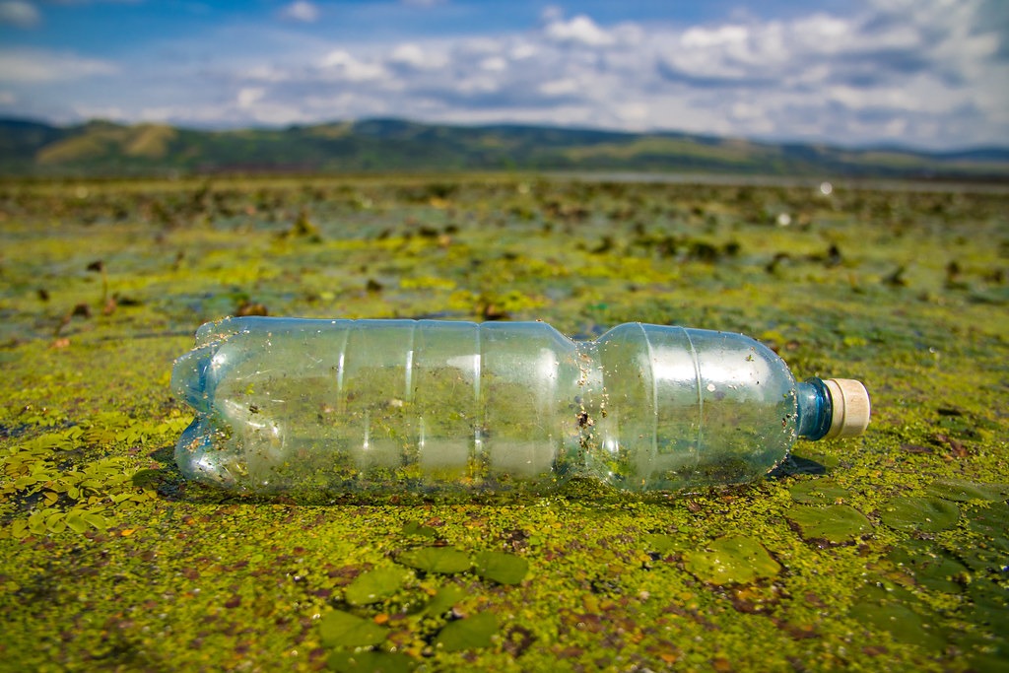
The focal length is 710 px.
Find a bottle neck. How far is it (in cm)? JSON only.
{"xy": [813, 409], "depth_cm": 35.8}
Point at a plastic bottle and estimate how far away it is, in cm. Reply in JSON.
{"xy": [490, 409], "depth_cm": 36.1}
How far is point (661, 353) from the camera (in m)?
0.368
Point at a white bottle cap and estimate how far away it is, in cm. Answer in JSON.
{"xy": [847, 408], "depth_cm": 34.7}
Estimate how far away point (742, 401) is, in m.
0.364
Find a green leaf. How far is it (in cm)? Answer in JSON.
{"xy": [731, 562], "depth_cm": 29.0}
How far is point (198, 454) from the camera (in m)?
0.346
